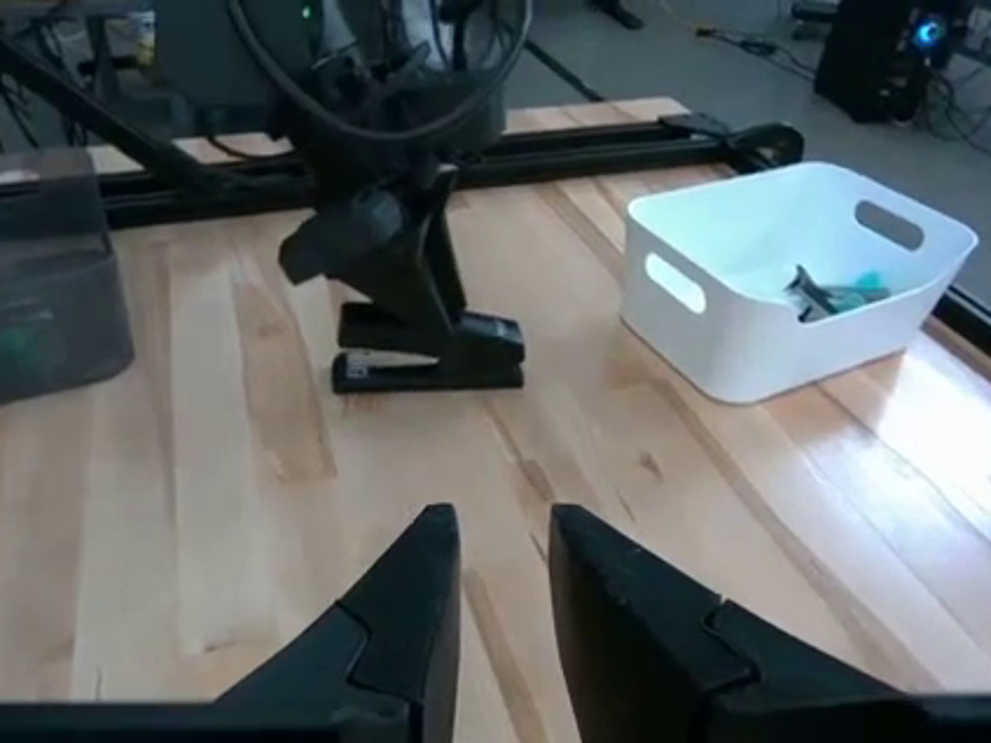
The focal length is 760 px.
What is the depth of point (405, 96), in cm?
32.3
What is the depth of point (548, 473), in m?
0.429
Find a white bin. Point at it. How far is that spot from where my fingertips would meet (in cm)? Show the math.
Where the fingertips would meet: at (521, 544), depth ≈ 10.9 cm
White bin: at (723, 234), depth ≈ 55.5 cm
Ahead = object depth - fingertip depth = 55.5 - 10.9 = 44.6 cm
Right of the fingertips ≈ 19.1 cm
Down from the fingertips ≈ -15.0 cm
Total distance = √(ahead² + right² + down²) = √(44.6² + 19.1² + (-15.0)²) = 50.8 cm
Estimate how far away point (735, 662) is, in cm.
6.4
